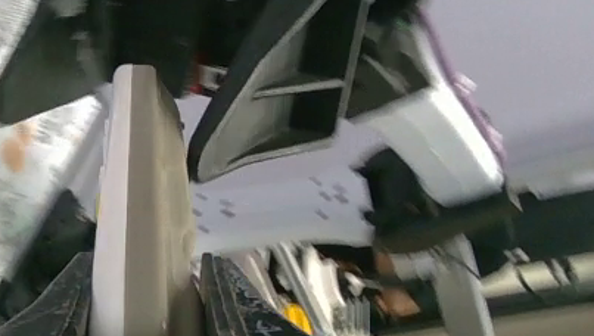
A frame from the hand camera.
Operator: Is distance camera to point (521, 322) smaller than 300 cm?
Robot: Nope.
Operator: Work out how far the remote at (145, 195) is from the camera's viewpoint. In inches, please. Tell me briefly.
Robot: The remote at (145, 195) lies at roughly 4.9 in from the camera.
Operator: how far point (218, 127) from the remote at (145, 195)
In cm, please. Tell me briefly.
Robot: Taking depth into account, point (218, 127) and the remote at (145, 195) are 6.4 cm apart.
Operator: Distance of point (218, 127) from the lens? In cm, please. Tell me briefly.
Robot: From the lens, point (218, 127) is about 18.7 cm away.
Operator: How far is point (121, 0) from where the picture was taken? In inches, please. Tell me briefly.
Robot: The distance from the camera to point (121, 0) is 10.3 in.
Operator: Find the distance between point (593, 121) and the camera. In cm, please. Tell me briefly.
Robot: The distance between the lens and point (593, 121) is 90.7 cm.
